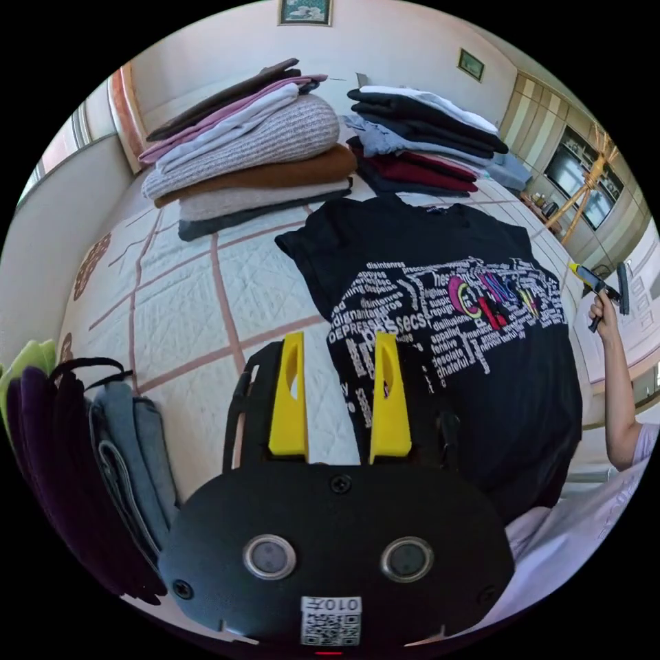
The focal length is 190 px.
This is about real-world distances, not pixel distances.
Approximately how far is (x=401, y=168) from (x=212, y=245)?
0.462 meters

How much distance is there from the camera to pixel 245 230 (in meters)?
0.320

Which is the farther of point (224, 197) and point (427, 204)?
point (427, 204)

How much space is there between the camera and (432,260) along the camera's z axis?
28.8 cm

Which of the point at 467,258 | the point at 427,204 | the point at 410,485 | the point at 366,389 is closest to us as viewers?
the point at 410,485

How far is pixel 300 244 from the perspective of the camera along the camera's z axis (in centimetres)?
28.4

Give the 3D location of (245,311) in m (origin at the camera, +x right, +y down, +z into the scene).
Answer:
(-0.125, -0.037, 0.257)

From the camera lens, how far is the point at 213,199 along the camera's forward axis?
26.1 cm

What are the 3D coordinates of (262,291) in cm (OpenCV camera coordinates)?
(-10.5, -6.8, 27.0)

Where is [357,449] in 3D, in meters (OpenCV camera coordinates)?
(0.027, 0.123, 0.191)

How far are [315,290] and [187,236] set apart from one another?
32.1 centimetres

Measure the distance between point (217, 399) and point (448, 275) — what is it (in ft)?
1.268

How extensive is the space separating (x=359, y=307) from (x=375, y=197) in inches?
11.75

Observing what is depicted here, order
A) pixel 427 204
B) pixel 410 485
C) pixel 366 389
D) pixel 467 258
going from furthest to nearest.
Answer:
pixel 427 204 > pixel 467 258 > pixel 366 389 > pixel 410 485

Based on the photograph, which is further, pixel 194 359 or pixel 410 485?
pixel 194 359

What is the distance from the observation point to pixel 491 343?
9.31 inches

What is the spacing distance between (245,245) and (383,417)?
1.167 ft

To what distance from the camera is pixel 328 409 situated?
209 mm

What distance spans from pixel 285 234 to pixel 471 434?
1.349ft

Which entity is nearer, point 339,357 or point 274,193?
point 339,357

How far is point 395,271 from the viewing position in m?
0.269

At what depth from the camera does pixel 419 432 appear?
0.065 meters

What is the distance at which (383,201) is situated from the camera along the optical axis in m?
0.348
